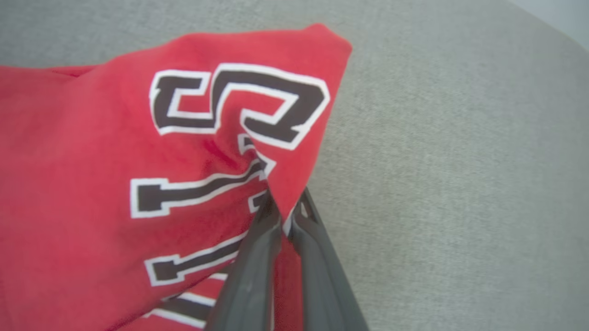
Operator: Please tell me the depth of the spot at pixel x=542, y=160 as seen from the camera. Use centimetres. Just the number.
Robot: 17.3
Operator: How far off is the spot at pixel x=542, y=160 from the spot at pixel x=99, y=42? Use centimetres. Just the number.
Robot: 31.5
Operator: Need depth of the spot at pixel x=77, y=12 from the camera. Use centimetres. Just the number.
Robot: 11.6
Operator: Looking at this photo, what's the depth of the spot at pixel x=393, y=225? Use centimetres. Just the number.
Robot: 13.5
